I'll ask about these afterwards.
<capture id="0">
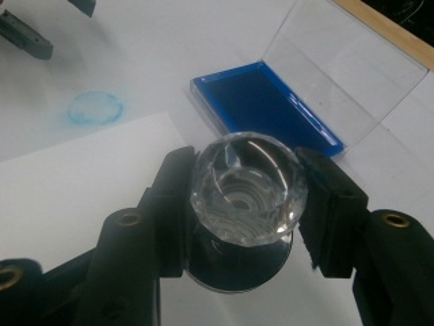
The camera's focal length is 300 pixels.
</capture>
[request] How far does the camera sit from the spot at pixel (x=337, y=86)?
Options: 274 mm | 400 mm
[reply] 274 mm
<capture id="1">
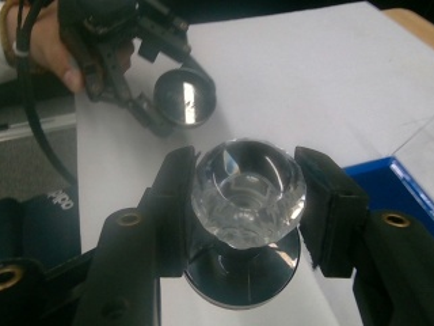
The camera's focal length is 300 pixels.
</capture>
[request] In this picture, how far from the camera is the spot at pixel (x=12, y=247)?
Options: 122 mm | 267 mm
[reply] 267 mm
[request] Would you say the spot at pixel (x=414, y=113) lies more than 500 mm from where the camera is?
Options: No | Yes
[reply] No
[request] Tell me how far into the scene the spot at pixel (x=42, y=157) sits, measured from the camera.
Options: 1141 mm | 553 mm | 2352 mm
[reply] 1141 mm
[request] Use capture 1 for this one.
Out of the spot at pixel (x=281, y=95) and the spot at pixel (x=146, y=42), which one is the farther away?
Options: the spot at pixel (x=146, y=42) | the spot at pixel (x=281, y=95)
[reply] the spot at pixel (x=281, y=95)
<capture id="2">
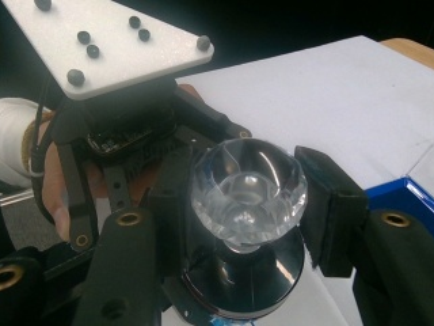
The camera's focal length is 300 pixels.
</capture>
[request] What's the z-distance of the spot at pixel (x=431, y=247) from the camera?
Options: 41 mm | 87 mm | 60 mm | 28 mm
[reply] 60 mm
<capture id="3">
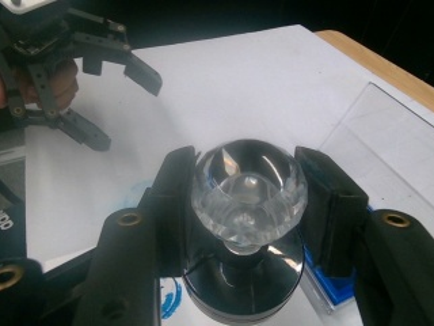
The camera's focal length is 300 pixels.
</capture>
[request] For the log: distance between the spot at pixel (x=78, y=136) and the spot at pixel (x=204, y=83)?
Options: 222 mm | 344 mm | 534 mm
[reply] 222 mm
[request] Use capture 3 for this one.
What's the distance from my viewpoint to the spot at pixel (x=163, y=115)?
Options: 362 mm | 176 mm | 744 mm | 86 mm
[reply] 362 mm
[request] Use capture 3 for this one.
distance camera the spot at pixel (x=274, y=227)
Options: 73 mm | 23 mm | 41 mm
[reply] 73 mm
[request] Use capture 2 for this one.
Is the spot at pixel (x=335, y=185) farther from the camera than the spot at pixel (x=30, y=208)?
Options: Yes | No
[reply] No
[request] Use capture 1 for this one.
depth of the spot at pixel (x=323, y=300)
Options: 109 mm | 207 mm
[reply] 207 mm
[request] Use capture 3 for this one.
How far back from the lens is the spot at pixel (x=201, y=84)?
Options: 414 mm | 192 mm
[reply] 414 mm
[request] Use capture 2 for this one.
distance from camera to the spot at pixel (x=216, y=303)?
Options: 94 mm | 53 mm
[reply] 94 mm
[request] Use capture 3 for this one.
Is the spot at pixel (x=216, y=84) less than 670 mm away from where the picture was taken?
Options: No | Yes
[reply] Yes
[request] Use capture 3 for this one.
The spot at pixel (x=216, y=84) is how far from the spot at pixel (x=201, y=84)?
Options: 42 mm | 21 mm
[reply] 21 mm
